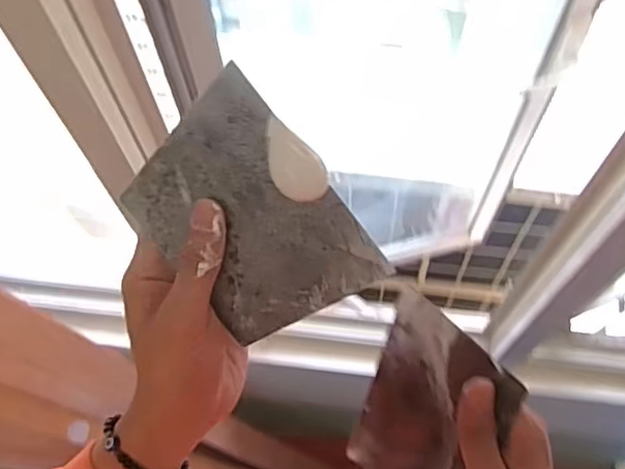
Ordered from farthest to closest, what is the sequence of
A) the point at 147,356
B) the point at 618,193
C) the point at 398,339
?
the point at 618,193, the point at 398,339, the point at 147,356

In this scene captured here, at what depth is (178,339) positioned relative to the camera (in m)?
0.331

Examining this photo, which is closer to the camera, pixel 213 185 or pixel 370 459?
pixel 213 185

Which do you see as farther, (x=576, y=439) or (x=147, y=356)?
(x=576, y=439)

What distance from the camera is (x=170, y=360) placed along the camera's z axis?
1.095 ft

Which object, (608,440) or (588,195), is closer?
(588,195)

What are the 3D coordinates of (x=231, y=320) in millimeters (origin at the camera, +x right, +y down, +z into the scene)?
(-47, 51, 360)

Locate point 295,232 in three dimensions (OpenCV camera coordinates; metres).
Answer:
(-0.009, 0.000, 0.350)

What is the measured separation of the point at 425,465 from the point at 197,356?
0.172 m

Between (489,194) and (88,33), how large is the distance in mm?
778

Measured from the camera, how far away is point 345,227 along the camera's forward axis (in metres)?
0.345

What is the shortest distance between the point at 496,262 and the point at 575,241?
0.743 m

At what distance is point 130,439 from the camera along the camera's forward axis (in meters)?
0.354

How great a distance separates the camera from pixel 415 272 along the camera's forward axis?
157.4 cm

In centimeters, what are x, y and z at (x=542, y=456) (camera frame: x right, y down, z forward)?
(13.4, 12.9, 34.7)

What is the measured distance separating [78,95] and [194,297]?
334 mm

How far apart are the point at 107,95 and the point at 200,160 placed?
30.7 cm

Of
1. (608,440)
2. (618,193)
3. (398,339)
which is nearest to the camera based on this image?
(398,339)

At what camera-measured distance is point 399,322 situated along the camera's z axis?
15.26 inches

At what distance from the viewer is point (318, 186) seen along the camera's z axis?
1.117 feet

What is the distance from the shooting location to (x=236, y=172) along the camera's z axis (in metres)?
0.347

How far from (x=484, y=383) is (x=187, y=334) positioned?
0.550 ft

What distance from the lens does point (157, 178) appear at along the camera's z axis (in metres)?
0.350
